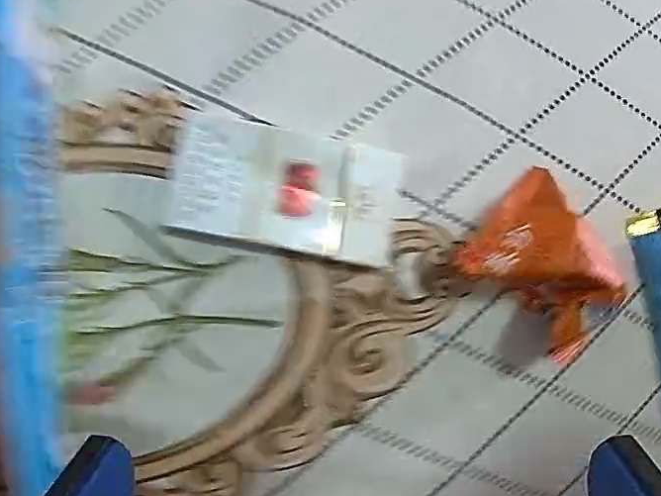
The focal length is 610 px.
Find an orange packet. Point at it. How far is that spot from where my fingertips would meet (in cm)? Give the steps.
Where the fingertips would meet: at (356, 426), depth ≈ 13.1 cm
Orange packet: at (531, 245), depth ≈ 28.5 cm
Ahead = object depth - fingertip depth = 28.5 - 13.1 = 15.4 cm
Right of the fingertips ≈ 8.4 cm
Down from the fingertips ≈ -4.6 cm
Distance = √(ahead² + right² + down²) = √(15.4² + 8.4² + (-4.6)²) = 18.1 cm
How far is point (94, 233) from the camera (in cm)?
26.1
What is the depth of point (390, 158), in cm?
29.0
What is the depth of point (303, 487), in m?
0.279
